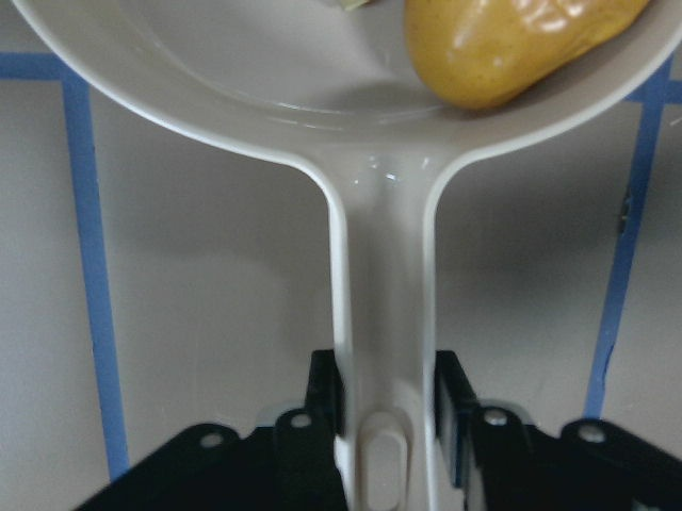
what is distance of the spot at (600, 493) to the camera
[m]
That's 0.099 m.
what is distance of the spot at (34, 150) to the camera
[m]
That's 0.199 m.
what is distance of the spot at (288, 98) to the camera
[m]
That's 0.186 m.
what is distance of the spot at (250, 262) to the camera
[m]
That's 0.219 m.
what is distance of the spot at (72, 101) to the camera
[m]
That's 0.195 m.
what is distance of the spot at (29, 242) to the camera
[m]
That's 0.208 m.
